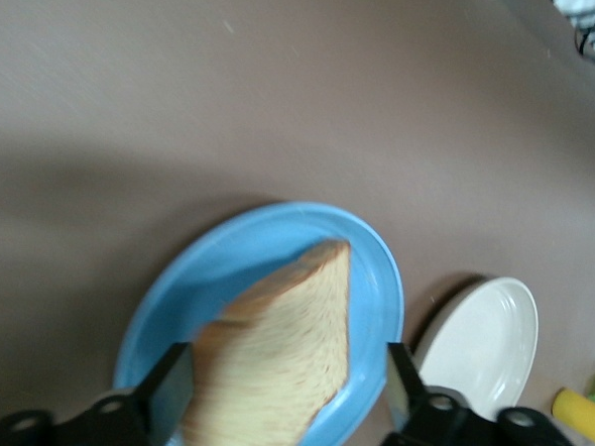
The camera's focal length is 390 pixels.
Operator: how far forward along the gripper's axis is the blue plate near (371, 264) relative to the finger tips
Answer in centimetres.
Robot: Around 12.6 cm.
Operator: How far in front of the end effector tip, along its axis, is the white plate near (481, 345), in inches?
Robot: Around 9.7 in.
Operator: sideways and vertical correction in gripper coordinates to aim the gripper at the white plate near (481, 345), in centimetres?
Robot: Right: 19.0 cm, then down: 10.7 cm.
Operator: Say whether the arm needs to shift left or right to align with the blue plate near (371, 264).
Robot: Right.
